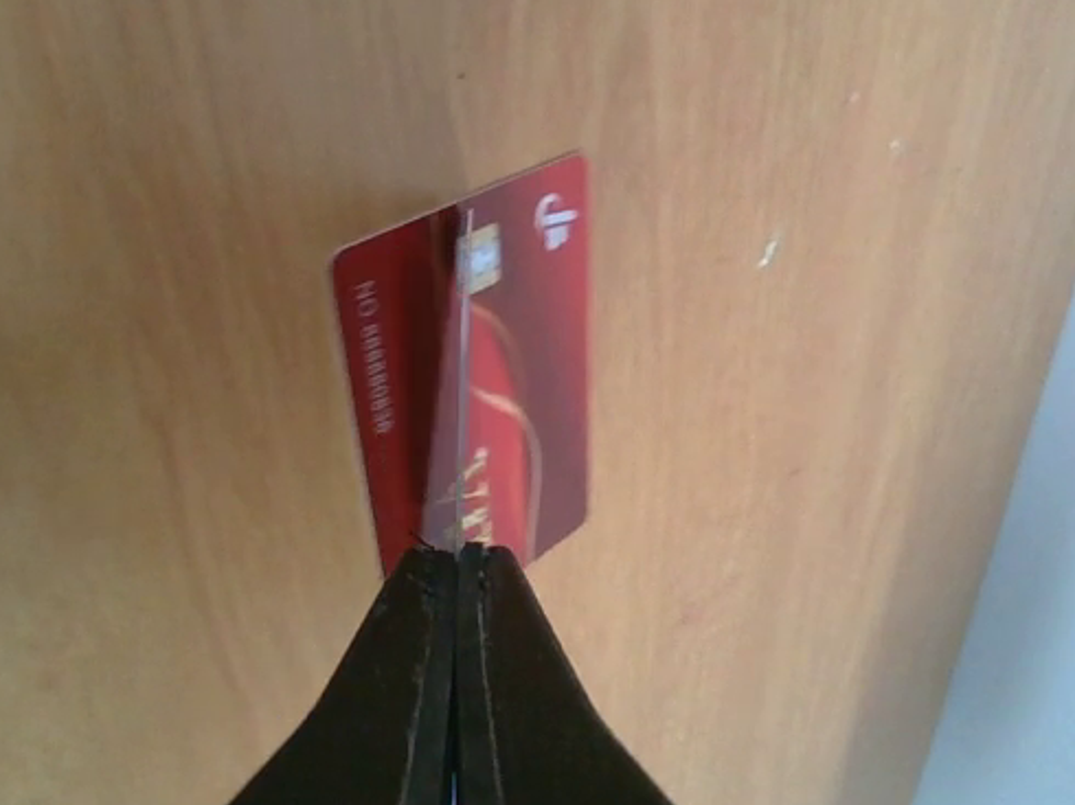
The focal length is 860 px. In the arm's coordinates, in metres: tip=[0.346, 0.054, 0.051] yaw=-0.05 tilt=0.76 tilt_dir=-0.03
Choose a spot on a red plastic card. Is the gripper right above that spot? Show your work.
Red plastic card: at (464, 395)
Where the gripper would land: (261, 439)
Offset right in the image ~ 0.037 m
Offset up in the image ~ -0.007 m (measured parallel to the ground, though from here the point appears above the landing spot)
Image right, in the arm's axes = (cos(yaw), sin(yaw)) = (cos(-0.05), sin(-0.05)) = (0.999, -0.050)
Image up, in the arm's axes = (-sin(yaw), cos(yaw)) = (0.050, 0.999)
Move = offset right * image right + offset up * image up = 0.037 * (0.999, -0.050) + (-0.007) * (0.050, 0.999) = (0.037, -0.009) m
New position = tip + move = (0.346, 0.054) + (0.037, -0.009) = (0.383, 0.045) m
Distance to move = sqrt(0.037**2 + (-0.009)**2) = 0.038 m
Lined up (within 0.02 m)? 0.038 >= 0.02, so no
